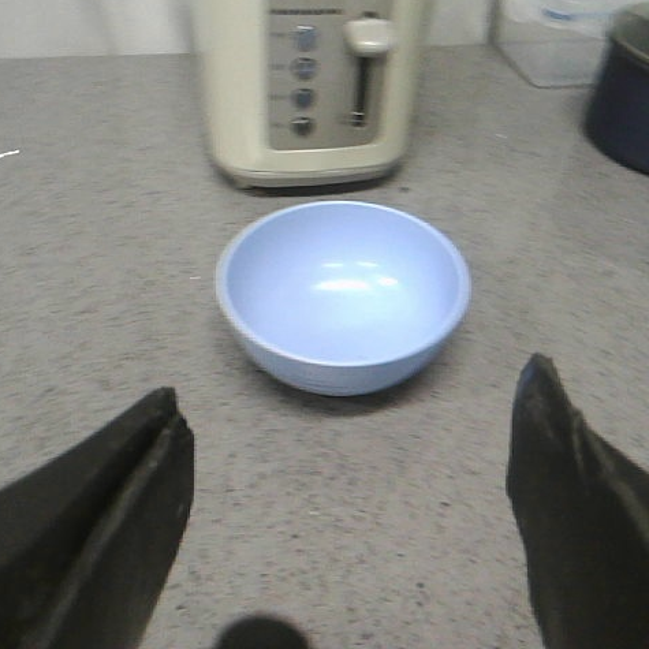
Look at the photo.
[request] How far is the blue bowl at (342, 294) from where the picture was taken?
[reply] 41.1 centimetres, roughly.
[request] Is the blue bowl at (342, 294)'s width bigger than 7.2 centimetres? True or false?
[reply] true
